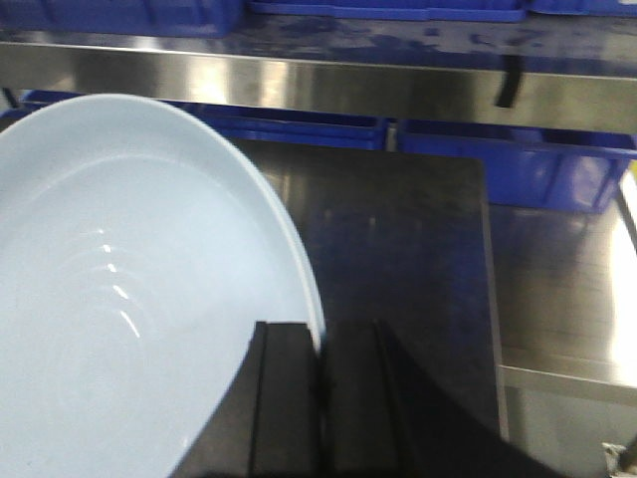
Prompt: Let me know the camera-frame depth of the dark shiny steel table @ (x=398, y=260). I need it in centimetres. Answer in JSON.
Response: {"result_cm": 44.1}

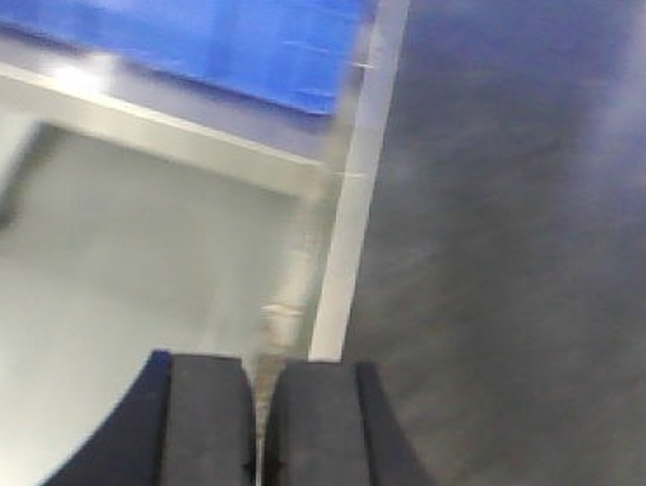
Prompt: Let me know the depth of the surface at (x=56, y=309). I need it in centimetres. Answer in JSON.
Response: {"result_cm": 113.3}

